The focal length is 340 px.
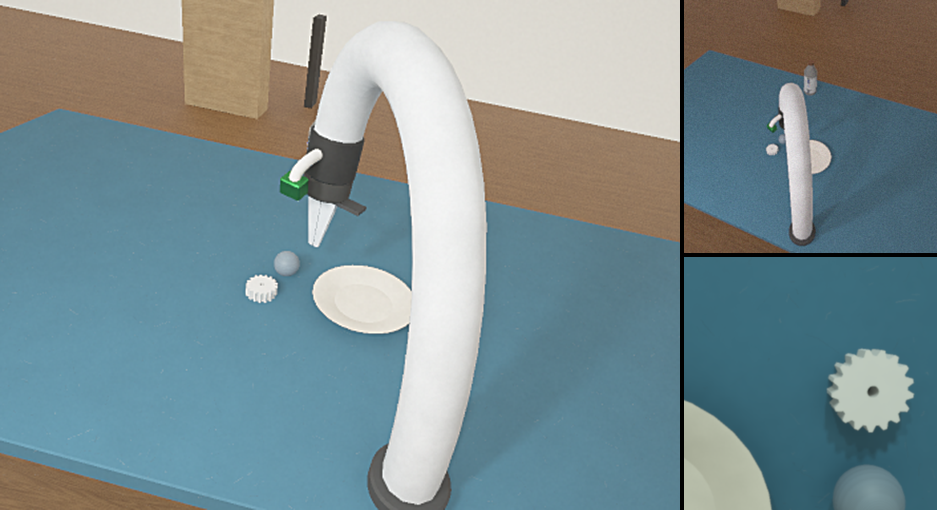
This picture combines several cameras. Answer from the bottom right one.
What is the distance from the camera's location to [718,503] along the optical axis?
21.3cm

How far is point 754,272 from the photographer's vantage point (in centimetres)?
20.2

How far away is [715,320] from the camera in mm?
203

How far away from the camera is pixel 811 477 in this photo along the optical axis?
0.732ft

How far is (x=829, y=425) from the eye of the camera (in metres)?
0.22

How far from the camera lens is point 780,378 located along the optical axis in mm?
212

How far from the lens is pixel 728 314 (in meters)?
0.20

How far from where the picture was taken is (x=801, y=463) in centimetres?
22.1

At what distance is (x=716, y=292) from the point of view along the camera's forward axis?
0.658ft
